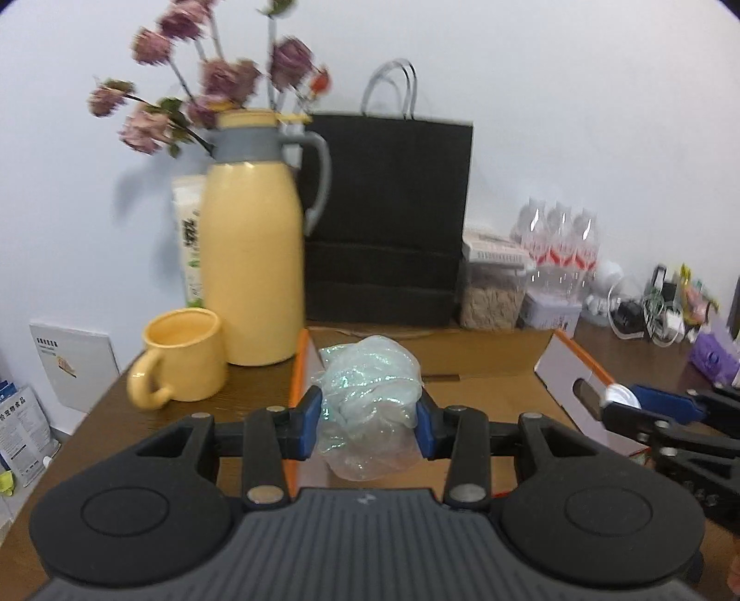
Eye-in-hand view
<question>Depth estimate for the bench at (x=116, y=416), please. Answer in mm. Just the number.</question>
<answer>302</answer>
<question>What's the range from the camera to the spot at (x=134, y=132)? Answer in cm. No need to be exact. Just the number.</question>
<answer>32</answer>
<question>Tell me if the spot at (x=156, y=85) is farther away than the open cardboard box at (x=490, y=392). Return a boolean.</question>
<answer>True</answer>
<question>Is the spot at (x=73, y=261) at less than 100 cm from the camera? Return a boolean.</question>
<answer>True</answer>
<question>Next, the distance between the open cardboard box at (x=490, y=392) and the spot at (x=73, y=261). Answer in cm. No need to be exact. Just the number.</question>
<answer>96</answer>
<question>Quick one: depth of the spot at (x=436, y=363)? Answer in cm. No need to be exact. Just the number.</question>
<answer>41</answer>
